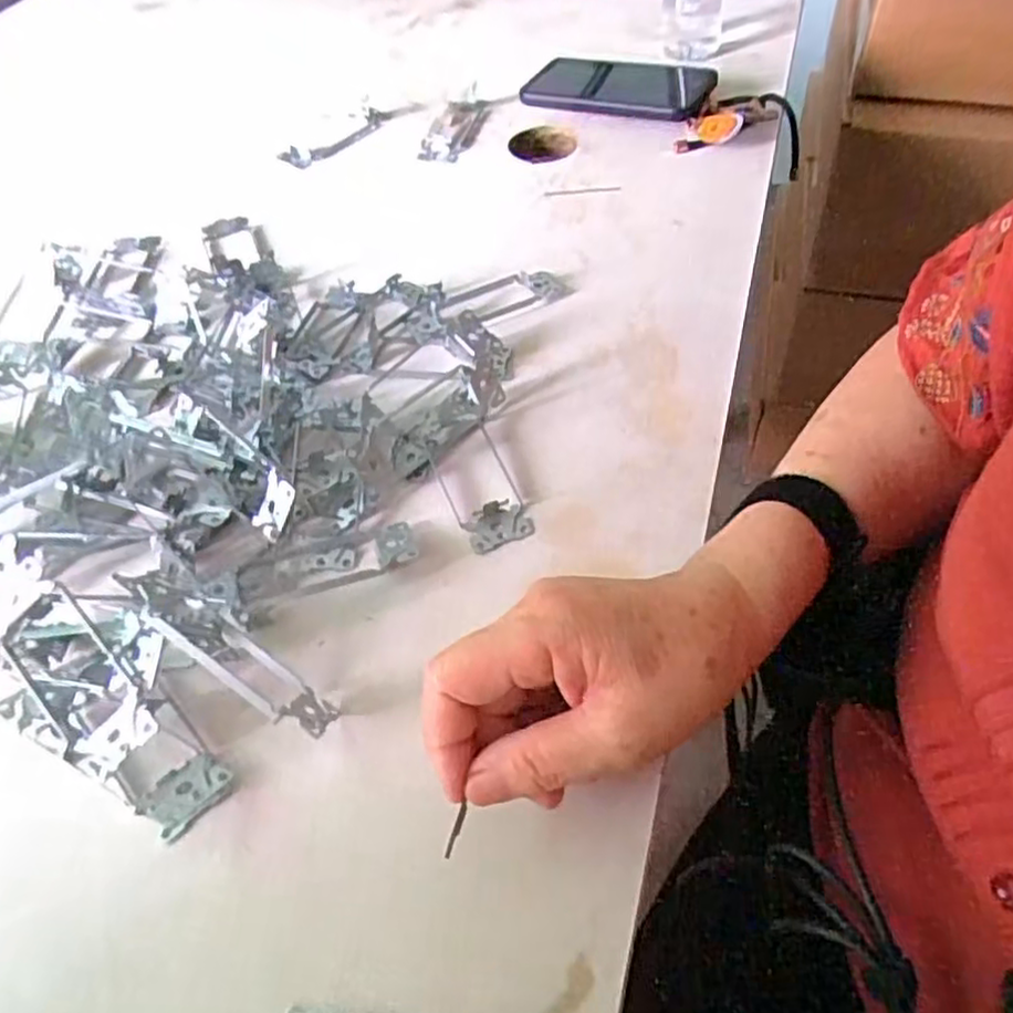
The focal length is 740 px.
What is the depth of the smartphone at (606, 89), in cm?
66.1
